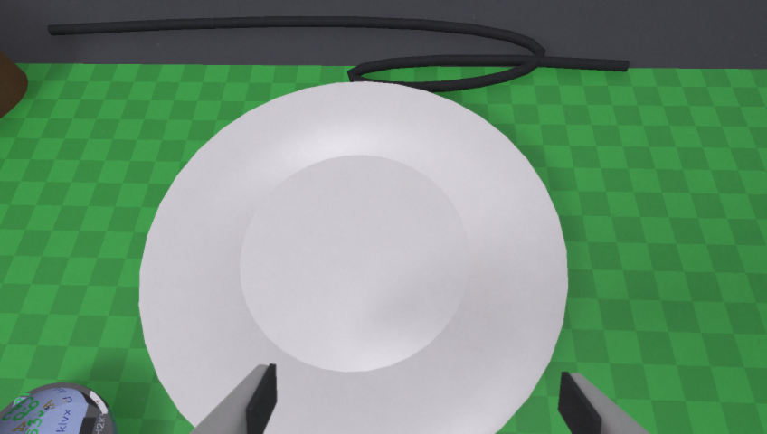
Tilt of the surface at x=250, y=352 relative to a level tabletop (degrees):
22°
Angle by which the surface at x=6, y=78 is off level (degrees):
90°
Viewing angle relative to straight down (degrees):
26°
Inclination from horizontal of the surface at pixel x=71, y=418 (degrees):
0°
